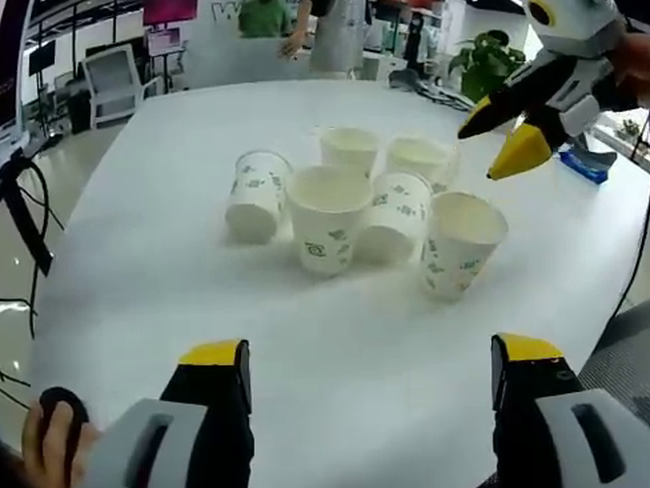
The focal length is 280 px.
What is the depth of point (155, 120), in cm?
55.2
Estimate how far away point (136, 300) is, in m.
0.184
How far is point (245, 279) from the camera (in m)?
0.237
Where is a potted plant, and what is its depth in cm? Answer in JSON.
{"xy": [489, 63], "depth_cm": 69.3}
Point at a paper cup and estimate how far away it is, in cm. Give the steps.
Location: (329, 198)
Opposite edges: (330, 166), (330, 275)
Span in the image = 275 - 166 = 109 px
Real span ≈ 10.0 cm
Distance = focal length * real span / span in the image = 280 * 10.0 / 109 = 25.7 cm
